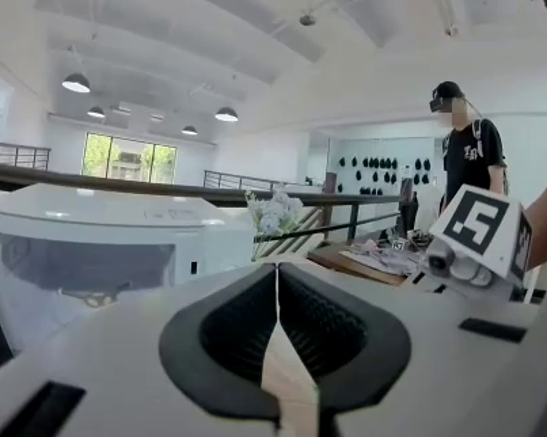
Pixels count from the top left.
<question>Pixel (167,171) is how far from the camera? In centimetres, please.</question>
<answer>524.6 centimetres.</answer>
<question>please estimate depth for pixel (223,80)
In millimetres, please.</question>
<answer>4102 millimetres.</answer>
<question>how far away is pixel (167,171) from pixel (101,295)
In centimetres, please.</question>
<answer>568.3 centimetres.</answer>
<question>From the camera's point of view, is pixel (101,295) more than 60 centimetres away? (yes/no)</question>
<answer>No.</answer>
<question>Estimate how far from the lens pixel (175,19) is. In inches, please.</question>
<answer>85.7 inches.</answer>
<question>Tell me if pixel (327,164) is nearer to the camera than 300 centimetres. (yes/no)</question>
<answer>No.</answer>
